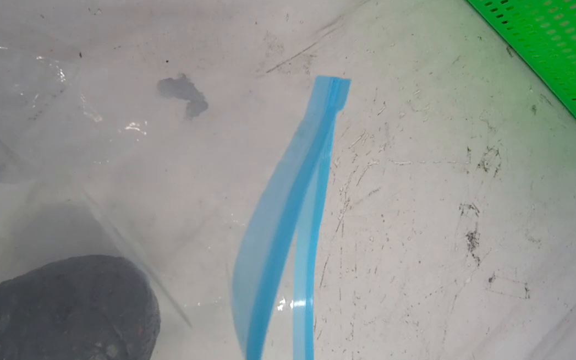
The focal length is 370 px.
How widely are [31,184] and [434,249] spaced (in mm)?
277

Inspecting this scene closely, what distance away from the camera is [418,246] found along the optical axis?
293 millimetres

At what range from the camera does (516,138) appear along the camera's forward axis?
1.157 feet

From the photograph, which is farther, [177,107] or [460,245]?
[460,245]

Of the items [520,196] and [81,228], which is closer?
[81,228]

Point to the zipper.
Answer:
(278, 219)

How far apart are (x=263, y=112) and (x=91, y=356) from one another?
0.532ft

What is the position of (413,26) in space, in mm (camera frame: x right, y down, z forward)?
(99, -114, 310)

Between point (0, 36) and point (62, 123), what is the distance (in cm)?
5.1

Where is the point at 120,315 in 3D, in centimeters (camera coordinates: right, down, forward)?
(-8.3, 6.2, 17.5)

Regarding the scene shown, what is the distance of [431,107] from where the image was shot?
12.24 inches

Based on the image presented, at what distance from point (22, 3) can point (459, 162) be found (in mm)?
319

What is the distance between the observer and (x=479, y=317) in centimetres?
31.4

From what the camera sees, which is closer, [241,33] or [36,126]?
[36,126]

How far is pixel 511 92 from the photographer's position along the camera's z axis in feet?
1.162

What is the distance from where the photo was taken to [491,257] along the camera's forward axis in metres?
0.326

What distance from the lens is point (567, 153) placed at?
1.255ft

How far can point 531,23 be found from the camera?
312 mm
